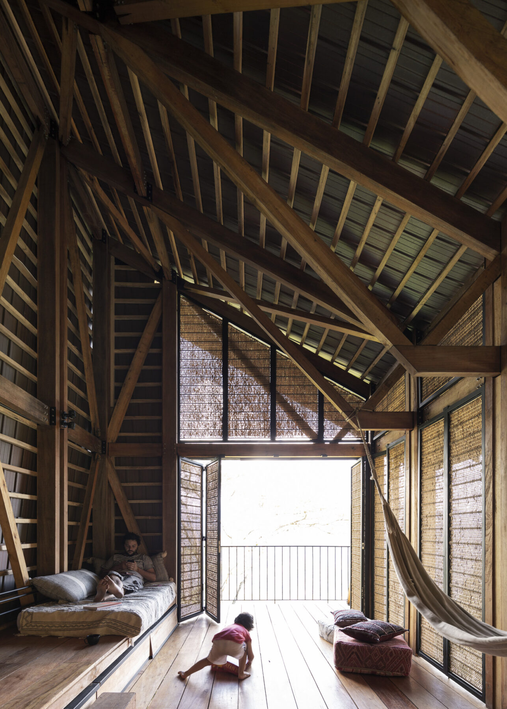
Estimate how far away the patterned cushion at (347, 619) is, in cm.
583.2
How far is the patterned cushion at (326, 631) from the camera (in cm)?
600.4
